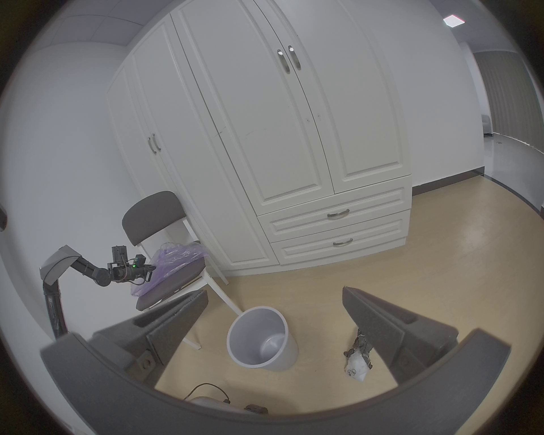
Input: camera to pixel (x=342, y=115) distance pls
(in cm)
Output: 46.9 centimetres.
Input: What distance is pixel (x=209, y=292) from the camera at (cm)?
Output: 101.1 centimetres.
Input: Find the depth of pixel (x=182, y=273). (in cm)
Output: 53.2 centimetres.
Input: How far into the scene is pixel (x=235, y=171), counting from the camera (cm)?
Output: 65.9 centimetres.
